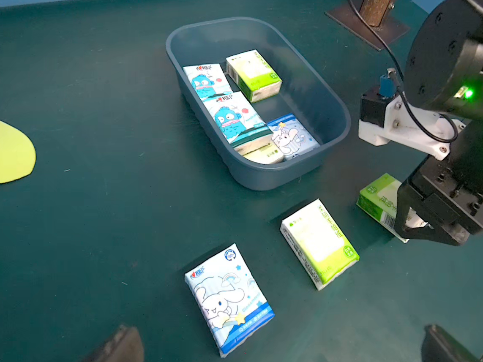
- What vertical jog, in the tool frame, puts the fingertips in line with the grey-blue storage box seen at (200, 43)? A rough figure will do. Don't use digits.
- Up two inches.
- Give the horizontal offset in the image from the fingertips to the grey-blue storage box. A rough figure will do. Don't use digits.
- Left four inches.
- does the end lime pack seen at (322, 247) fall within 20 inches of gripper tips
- Yes.
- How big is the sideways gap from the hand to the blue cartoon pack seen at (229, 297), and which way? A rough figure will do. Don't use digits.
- Left two inches.
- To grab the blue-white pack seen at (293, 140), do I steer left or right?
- Right.
